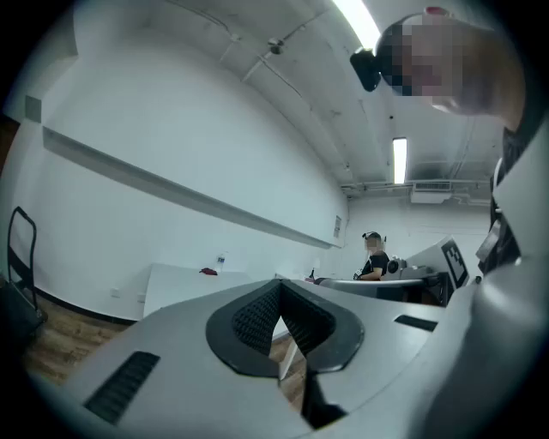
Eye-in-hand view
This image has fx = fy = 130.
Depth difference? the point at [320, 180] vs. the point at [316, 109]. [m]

0.87

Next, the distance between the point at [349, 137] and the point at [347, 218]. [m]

2.32

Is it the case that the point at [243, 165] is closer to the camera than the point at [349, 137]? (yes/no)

yes

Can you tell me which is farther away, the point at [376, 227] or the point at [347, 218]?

point at [347, 218]

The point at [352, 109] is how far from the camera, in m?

1.31

